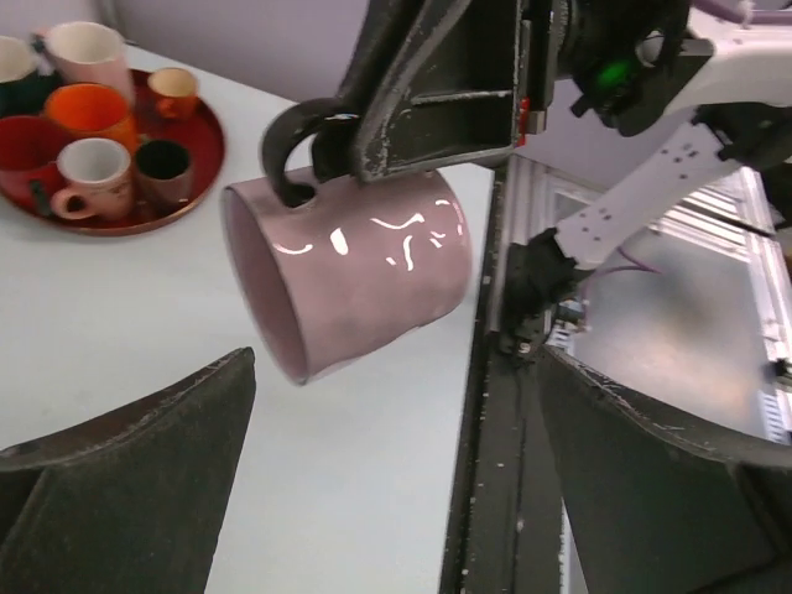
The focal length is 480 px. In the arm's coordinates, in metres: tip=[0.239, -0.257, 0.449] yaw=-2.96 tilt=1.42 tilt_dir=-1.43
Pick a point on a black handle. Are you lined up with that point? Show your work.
Black handle: pixel (312, 116)
Where the gripper would land if lowered straight down: (299, 508)
Error right in the image ≈ -0.033 m, after correcting for the viewing angle (in raw pixels, the point is right of the landing spot)
Error up in the image ≈ 0.068 m
Image right, in the arm's axes = (cos(yaw), sin(yaw)) = (cos(-2.96), sin(-2.96)) = (-0.984, -0.181)
Image up, in the arm's axes = (-sin(yaw), cos(yaw)) = (0.181, -0.984)
Move = error right × image right + error up × image up = -0.033 × (-0.984, -0.181) + 0.068 × (0.181, -0.984) = (0.045, -0.061) m
New position = tip + move = (0.239, -0.257) + (0.045, -0.061) = (0.284, -0.318) m
Length of the move = √(0.045² + (-0.061)²) = 0.076 m
Lined up (within 0.02 m)? 0.076 ≥ 0.02, so no
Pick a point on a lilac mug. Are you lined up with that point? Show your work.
Lilac mug: pixel (344, 271)
Where the gripper would land if lowered straight down: (299, 508)
Error right in the image ≈ -0.016 m, after correcting for the viewing angle (in raw pixels, the point is right of the landing spot)
Error up in the image ≈ 0.031 m
Image right, in the arm's axes = (cos(yaw), sin(yaw)) = (cos(-2.96), sin(-2.96)) = (-0.984, -0.181)
Image up, in the arm's axes = (-sin(yaw), cos(yaw)) = (0.181, -0.984)
Move = error right × image right + error up × image up = -0.016 × (-0.984, -0.181) + 0.031 × (0.181, -0.984) = (0.021, -0.028) m
New position = tip + move = (0.239, -0.257) + (0.021, -0.028) = (0.260, -0.285) m
Length of the move = √(0.021² + (-0.028)²) = 0.035 m
Lined up (within 0.02 m)? 0.035 ≥ 0.02, so no
